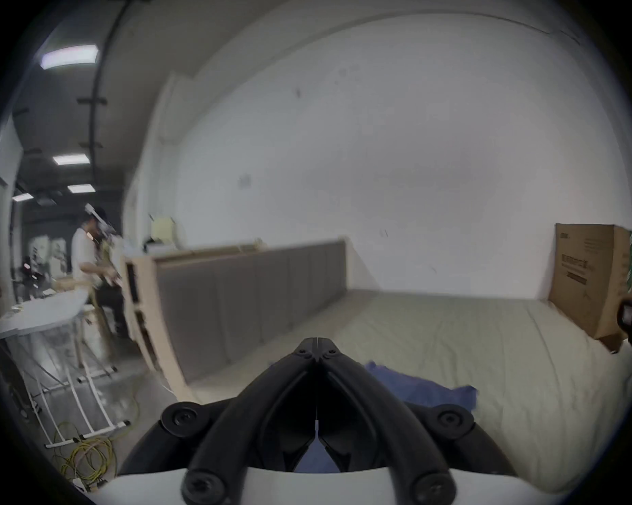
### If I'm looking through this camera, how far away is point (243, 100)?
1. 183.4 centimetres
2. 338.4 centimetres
1.

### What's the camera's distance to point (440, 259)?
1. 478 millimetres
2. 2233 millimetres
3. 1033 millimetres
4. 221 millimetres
3.

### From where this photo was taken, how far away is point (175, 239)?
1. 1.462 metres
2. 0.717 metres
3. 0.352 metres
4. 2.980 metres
4.

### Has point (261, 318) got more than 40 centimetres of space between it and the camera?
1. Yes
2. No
1.

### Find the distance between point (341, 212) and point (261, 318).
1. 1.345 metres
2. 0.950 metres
2.

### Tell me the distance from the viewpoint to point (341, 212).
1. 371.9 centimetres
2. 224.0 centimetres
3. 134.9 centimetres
3.

